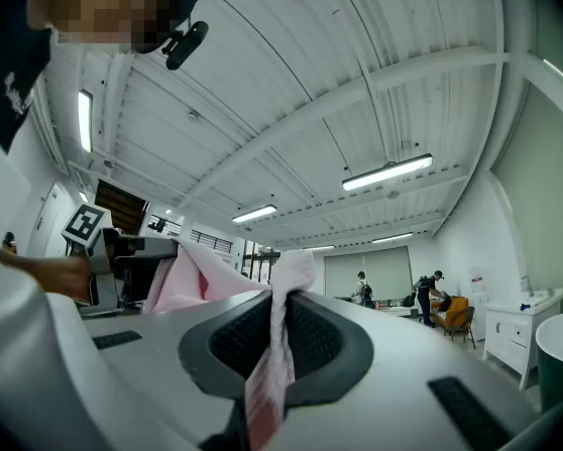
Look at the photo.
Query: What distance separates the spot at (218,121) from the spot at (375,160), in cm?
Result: It comes to 218.9 centimeters.
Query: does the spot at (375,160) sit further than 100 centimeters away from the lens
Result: Yes
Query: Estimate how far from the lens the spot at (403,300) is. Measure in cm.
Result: Maybe 423.7 centimeters.
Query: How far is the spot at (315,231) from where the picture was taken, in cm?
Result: The camera is 474.4 centimeters from the spot at (315,231).
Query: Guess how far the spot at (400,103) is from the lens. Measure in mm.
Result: Depth: 1074 millimeters.
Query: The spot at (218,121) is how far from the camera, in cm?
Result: About 152.1 centimeters.
